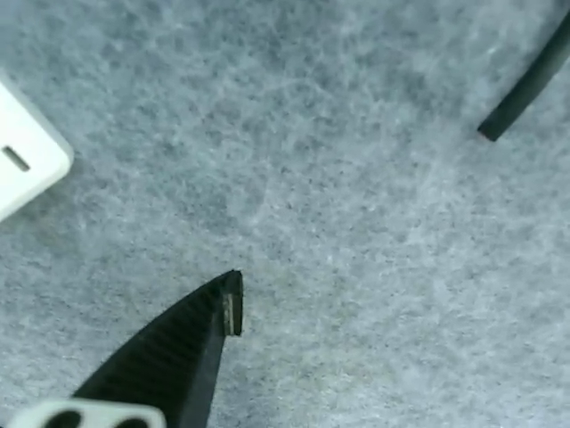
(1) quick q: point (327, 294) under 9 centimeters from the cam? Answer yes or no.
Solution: No
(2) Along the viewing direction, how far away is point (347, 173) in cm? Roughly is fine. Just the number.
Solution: 12
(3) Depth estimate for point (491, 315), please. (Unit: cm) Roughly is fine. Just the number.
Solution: 15
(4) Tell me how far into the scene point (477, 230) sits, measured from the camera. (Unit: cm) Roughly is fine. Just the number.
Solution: 13
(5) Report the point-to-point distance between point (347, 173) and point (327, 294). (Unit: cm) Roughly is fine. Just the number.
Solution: 5
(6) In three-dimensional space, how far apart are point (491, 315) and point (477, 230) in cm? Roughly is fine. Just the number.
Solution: 4
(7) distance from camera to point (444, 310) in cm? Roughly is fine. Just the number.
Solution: 15
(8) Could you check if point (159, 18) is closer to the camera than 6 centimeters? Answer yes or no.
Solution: No
